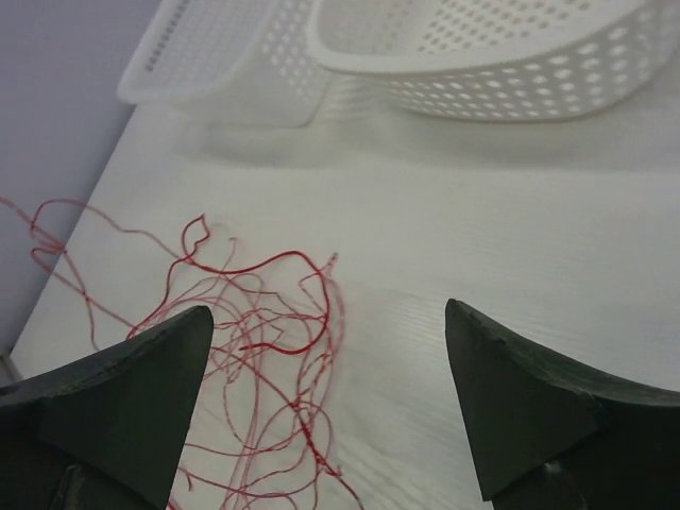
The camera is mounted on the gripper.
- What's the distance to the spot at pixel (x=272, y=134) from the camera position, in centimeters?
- 43.8 centimeters
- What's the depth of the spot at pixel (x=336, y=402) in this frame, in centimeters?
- 27.5 centimeters
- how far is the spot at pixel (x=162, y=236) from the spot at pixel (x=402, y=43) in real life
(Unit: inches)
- 13.6 inches
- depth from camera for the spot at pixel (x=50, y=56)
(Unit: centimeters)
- 65.0 centimeters
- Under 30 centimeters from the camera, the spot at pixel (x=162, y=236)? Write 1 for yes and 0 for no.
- 0
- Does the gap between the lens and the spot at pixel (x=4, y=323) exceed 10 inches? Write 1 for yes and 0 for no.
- 1
